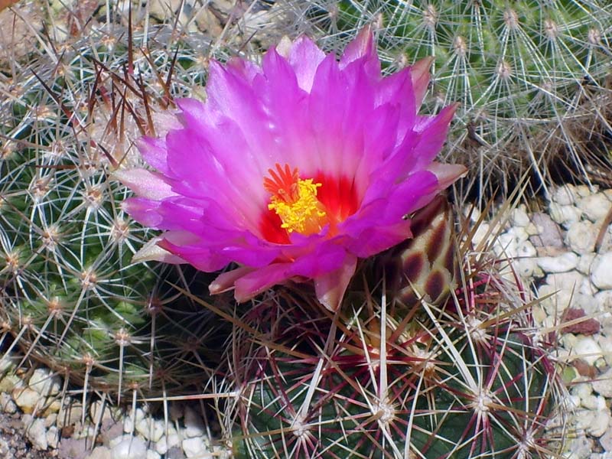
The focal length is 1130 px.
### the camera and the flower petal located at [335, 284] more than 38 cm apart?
No.

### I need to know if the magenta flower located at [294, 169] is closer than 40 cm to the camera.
Yes.

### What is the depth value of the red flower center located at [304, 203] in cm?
22.2

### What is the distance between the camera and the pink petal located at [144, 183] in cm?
22.0

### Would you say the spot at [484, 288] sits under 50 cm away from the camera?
Yes.

